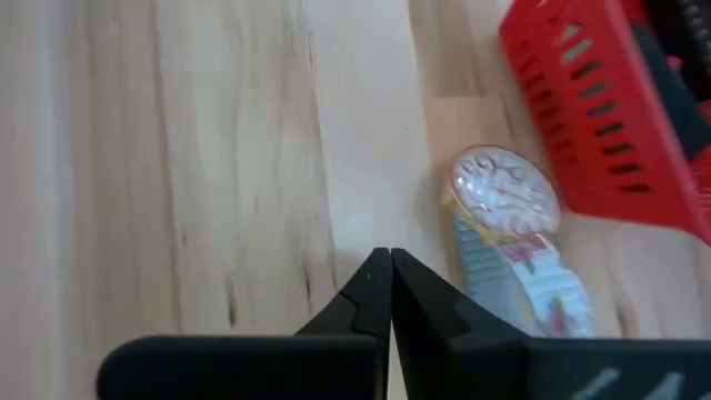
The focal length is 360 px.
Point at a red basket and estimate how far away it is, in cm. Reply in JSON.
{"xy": [628, 177], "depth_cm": 11.6}
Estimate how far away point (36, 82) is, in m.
0.118
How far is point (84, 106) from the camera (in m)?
0.121
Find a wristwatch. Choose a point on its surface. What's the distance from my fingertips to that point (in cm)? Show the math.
Where the fingertips would meet: pixel (390, 262), depth ≈ 10.9 cm
Wristwatch: pixel (500, 195), depth ≈ 12.6 cm
Forward = object depth - fingertip depth = 12.6 - 10.9 = 1.7 cm
Right of the fingertips ≈ 4.0 cm
Down from the fingertips ≈ -2.1 cm
Distance = sqrt(forward^2 + right^2 + down^2) = sqrt(1.7^2 + 4.0^2 + (-2.1)^2) = 4.8 cm
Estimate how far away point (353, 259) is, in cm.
13.4
